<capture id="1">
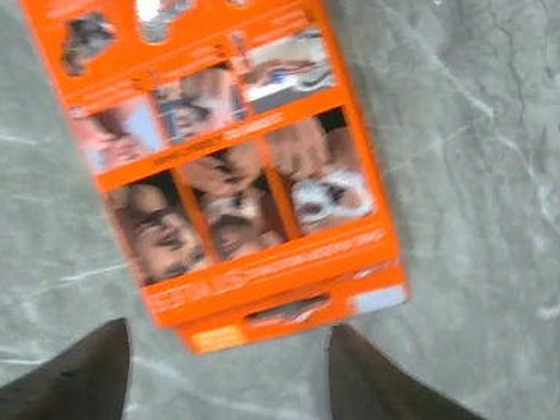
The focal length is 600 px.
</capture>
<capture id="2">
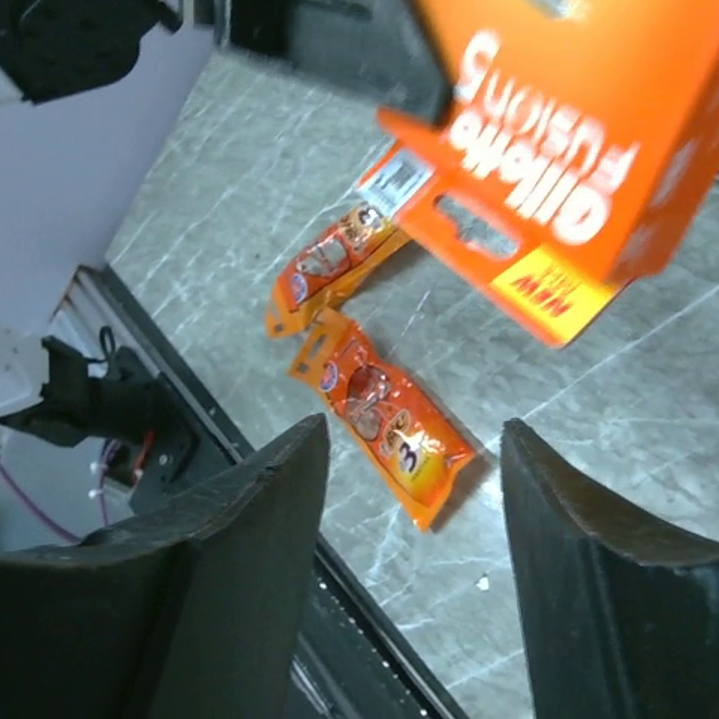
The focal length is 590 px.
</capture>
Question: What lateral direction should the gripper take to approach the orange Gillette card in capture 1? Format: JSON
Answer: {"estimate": "left"}

